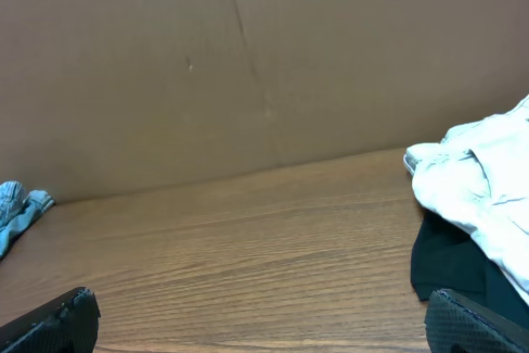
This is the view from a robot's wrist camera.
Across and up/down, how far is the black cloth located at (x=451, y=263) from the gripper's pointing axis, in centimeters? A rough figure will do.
right by 17 / down by 13

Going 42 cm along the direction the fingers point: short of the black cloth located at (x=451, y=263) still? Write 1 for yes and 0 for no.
0

